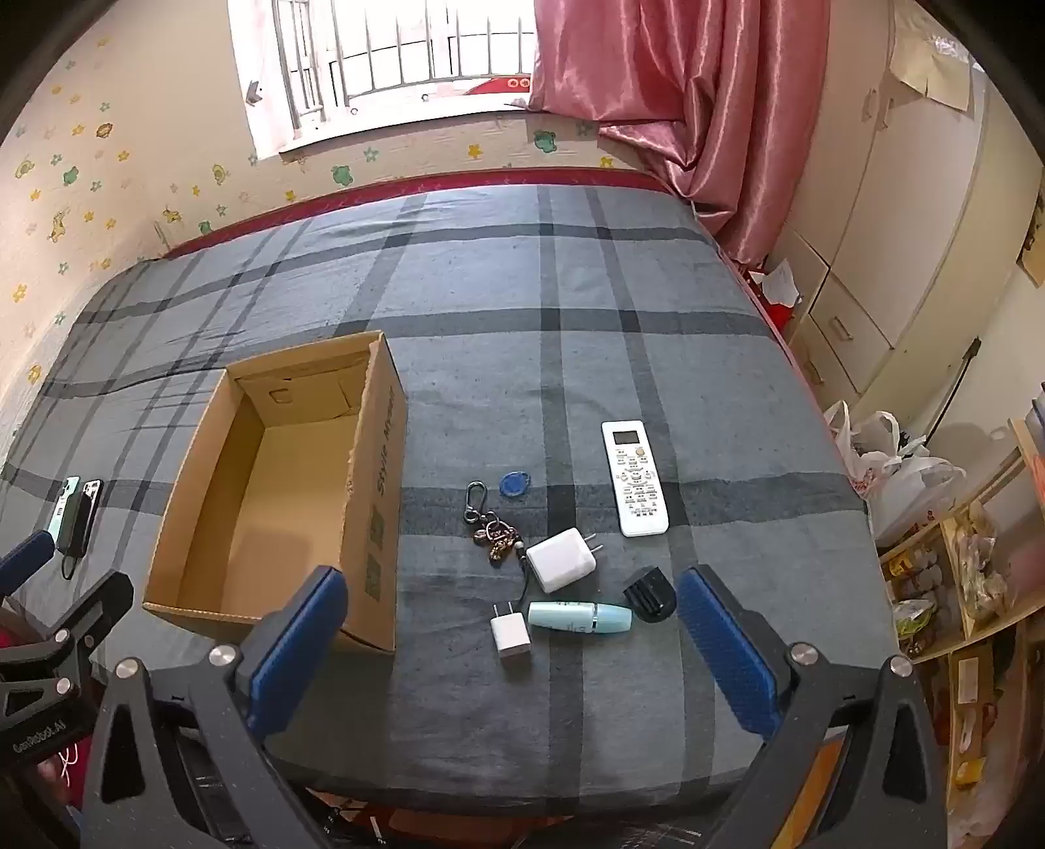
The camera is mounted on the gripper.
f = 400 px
* **the white charger at pixel (563, 558) width:** 2 inches
* **the white remote control camera distance:** 15 inches
